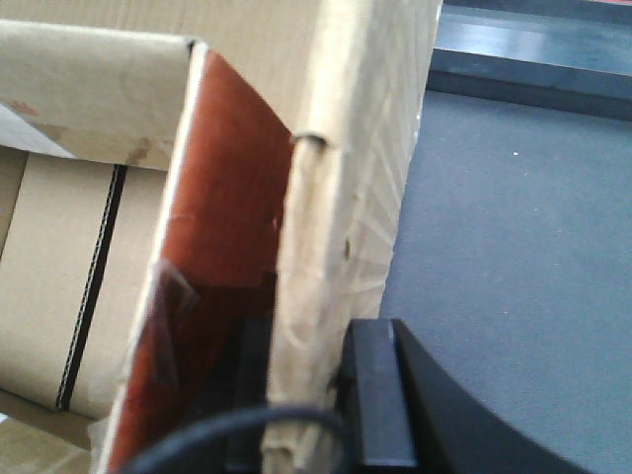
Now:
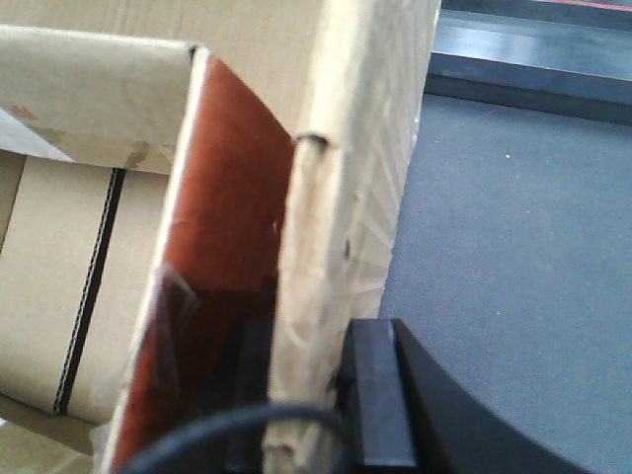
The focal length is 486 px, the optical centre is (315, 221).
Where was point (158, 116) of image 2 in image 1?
[156, 111]
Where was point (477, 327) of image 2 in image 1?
[484, 326]
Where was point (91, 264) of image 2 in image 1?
[93, 260]
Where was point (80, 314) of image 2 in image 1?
[82, 310]
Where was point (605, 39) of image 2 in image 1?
[615, 35]
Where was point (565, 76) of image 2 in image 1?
[574, 72]
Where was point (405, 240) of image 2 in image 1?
[411, 238]
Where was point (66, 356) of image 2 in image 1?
[68, 353]
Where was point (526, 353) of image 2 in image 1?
[534, 352]
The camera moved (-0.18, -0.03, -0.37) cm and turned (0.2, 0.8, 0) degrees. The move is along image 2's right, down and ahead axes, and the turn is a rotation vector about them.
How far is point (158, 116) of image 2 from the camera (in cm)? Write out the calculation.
In image 1: (156, 111)
Lens distortion: small
Corrected for the turn = (156, 111) rotated by (-0.2, -0.8, 0) degrees = (149, 112)
Shift in x = 149 − 158 = -9 px, too small to triangulate
Estimated depth ≈ 16.8 cm
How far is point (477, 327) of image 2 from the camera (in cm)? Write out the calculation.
In image 1: (484, 326)
Lens distortion: small
Corrected for the turn = (484, 326) rotated by (-0.2, -0.8, 0) degrees = (477, 327)
Shift in x = 477 − 477 = 0 px, too small to triangulate
Estimated depth ≈ 56.8 cm
